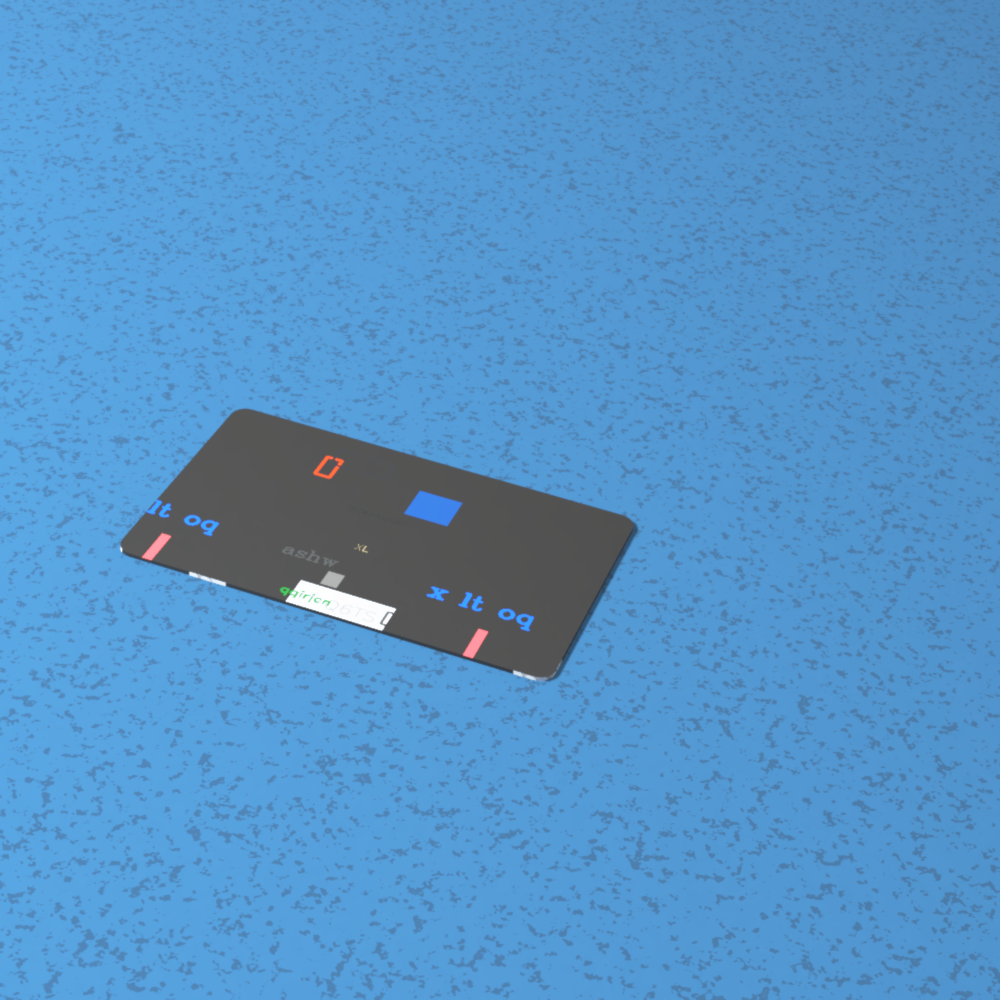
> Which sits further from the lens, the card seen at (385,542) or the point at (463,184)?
point at (463,184)
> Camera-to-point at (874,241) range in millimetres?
543
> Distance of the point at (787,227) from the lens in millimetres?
545
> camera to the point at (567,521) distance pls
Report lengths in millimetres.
437
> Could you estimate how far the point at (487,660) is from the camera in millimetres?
401
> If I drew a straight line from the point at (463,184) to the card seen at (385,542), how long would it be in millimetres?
149
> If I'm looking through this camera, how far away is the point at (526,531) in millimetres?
433
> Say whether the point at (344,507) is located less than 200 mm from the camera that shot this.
Nope
